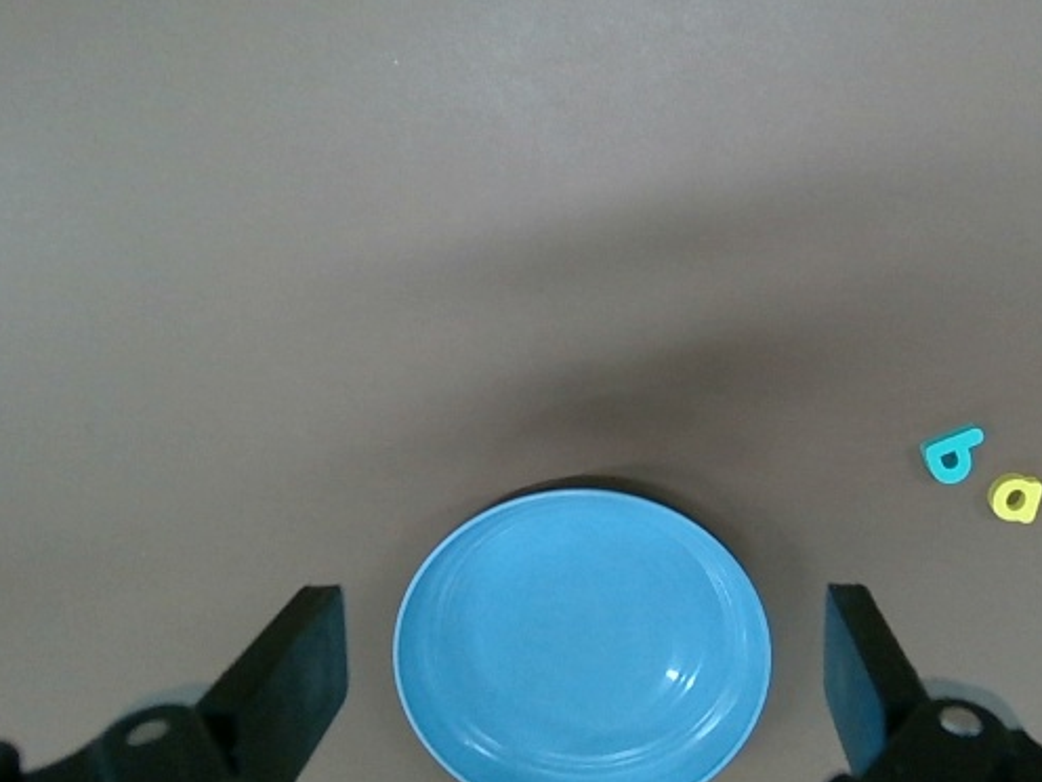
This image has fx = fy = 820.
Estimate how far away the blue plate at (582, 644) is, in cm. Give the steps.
True span ~ 19.4 cm
Edges: (396, 640), (767, 640)
Span in the image = 767 - 396 = 371 px
Depth = focal length * true span / span in the image = 820 * 19.4 / 371 = 42.9 cm
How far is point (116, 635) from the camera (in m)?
0.448
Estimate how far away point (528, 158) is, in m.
0.396
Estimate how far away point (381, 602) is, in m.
0.444
